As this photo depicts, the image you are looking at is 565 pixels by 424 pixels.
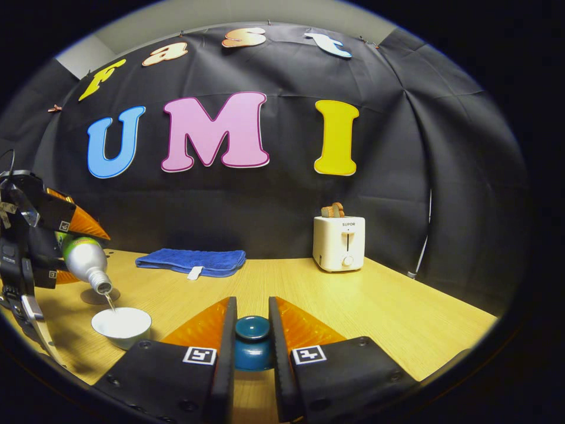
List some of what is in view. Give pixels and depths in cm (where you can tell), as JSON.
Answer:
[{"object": "wooden table", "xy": [374, 306], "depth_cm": 28.9}, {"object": "white cup", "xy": [121, 327]}, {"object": "blue lid", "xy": [252, 341], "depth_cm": 8.8}]

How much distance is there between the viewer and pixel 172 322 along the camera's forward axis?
218mm

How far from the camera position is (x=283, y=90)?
55.5 centimetres

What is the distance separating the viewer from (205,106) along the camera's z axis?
0.53 m

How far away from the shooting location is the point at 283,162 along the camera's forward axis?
62.2 cm

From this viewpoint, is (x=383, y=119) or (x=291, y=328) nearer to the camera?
(x=291, y=328)

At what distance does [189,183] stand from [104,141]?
47.4 cm

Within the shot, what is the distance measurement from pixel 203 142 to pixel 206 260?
45.5cm

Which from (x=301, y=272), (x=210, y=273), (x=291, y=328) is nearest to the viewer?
(x=291, y=328)

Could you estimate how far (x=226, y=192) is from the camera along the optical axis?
24.60 inches

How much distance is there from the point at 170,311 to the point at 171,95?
0.79 metres

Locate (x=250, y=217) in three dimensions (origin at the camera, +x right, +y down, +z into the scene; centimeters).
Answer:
(-11.3, 2.2, 66.0)

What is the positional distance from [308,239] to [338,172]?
0.30 metres

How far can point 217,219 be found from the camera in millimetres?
642

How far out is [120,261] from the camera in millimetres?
502

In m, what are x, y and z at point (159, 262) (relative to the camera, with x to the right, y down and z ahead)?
(-0.400, 0.192, 0.503)

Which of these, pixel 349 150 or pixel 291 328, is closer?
pixel 291 328

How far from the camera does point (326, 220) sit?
526 mm
